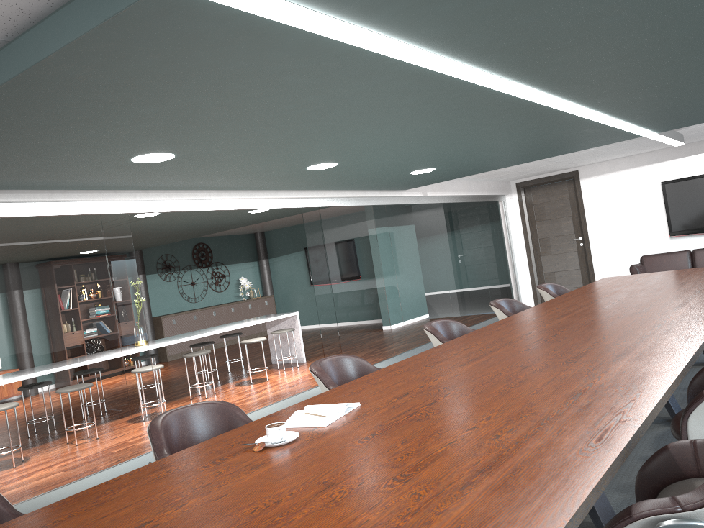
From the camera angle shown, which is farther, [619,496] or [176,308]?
[176,308]

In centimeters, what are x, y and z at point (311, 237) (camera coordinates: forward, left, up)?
(653, 42, 28)

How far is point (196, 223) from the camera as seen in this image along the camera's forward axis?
797 centimetres

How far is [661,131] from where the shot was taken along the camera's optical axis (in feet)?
19.9

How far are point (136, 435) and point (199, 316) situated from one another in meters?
7.58

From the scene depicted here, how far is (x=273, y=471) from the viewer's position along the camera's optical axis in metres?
1.78

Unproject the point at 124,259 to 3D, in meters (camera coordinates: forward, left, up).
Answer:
(4.76, 1.70, 0.03)

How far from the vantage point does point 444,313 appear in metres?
8.54

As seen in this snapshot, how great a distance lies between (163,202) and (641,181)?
7.36 metres

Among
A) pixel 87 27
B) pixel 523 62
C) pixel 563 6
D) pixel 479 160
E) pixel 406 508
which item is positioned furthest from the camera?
pixel 479 160

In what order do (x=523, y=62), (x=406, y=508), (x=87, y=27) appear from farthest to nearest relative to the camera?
(x=523, y=62), (x=87, y=27), (x=406, y=508)

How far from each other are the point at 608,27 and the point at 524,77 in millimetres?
623

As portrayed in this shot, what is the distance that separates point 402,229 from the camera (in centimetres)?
795

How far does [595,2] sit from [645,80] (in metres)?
1.67

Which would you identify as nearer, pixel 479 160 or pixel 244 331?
pixel 479 160

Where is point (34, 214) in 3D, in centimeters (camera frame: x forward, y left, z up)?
(422, 211, 33)

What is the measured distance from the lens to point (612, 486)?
3064 millimetres

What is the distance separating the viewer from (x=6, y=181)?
12.3 ft

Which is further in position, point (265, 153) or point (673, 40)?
point (265, 153)

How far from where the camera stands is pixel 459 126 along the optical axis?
4.22 m

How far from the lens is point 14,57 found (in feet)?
6.91

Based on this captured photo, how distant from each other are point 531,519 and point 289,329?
7.28 m

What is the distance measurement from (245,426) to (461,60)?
68.7 inches
